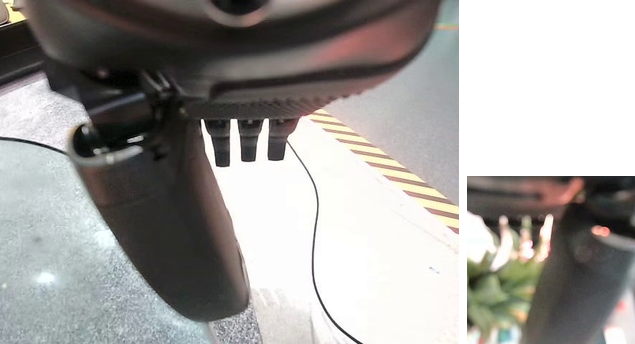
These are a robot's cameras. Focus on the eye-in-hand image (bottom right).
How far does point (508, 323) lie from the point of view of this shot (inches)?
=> 4.2 inches or so.
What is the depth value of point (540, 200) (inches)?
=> It's roughly 2.4 inches from the lens.
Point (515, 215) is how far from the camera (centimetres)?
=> That's 6.9 centimetres.
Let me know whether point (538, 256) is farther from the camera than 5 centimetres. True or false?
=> true
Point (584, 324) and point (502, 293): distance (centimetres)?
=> Straight line: 7.0 centimetres.
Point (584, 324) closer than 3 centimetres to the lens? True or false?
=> false
